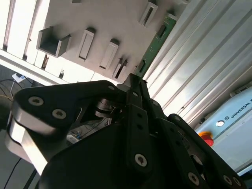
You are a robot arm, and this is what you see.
Input: Give me the depth of the ram @ (157, 39). In centimetres, please.
Output: 16.4
Input: Give me the depth of point (98, 68). In centimetres, please.
Output: 31.8
Input: Give me the depth of point (113, 48). In centimetres, please.
Output: 28.6
Input: Give me the depth of point (39, 73). In centimetres, please.
Output: 33.9
Input: Give me the depth of point (250, 96). In centimetres, please.
Output: 30.2
